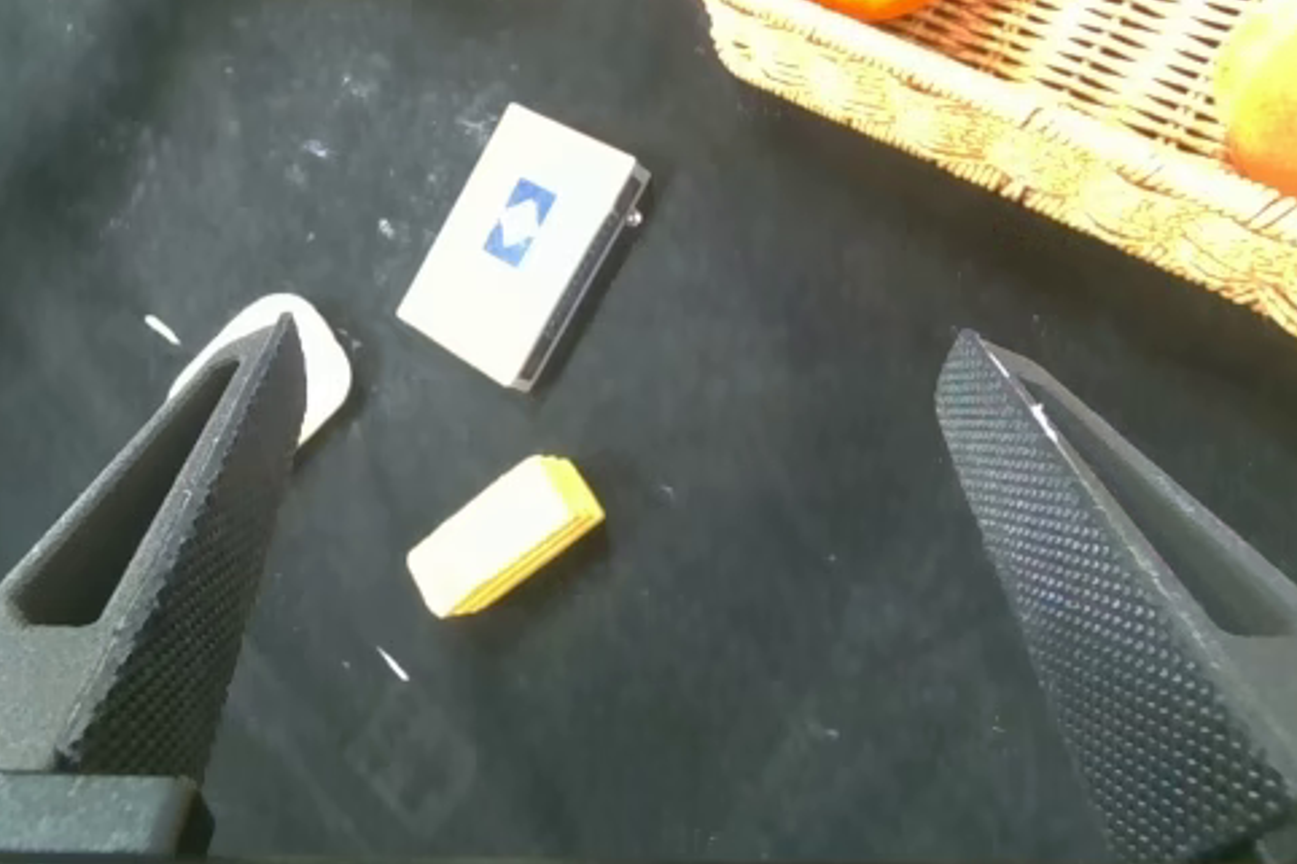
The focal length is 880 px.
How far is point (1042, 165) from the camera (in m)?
0.25
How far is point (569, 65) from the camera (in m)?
0.36
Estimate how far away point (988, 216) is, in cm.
28.6
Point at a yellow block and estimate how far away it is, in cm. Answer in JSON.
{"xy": [504, 536], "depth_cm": 30.9}
